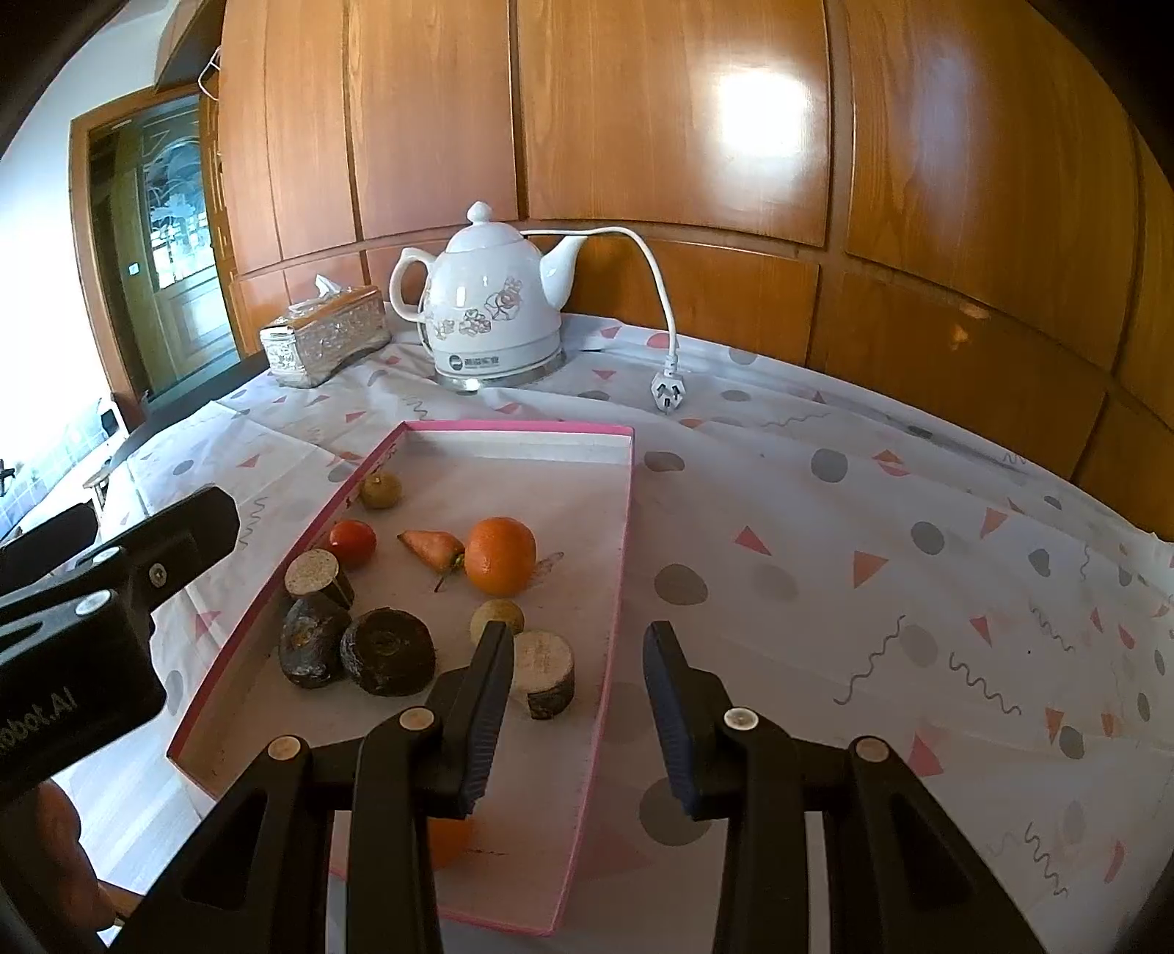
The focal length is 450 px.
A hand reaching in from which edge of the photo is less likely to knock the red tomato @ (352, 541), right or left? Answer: right
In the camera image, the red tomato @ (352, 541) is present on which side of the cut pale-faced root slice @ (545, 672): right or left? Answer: left
